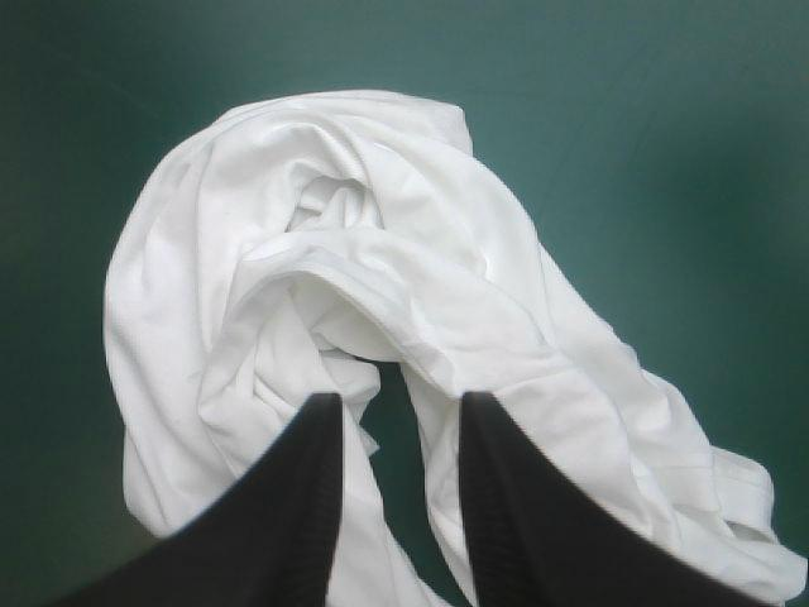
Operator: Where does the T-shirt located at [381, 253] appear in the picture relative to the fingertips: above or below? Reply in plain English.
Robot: In the picture, the T-shirt located at [381, 253] is above the fingertips.
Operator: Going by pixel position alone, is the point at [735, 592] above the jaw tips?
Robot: No.
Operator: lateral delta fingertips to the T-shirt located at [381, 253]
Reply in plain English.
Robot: The left/right gap between the gripper fingers and the T-shirt located at [381, 253] measures 0.008 m to the left.
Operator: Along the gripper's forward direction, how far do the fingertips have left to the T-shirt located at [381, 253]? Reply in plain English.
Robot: Along the tool axis, the T-shirt located at [381, 253] sits beyond the tool tip by 0.170 m.
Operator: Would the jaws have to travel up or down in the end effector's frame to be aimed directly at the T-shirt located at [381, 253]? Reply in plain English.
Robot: For pointing at the T-shirt located at [381, 253], the required vertical shift in gripper coordinates is down.
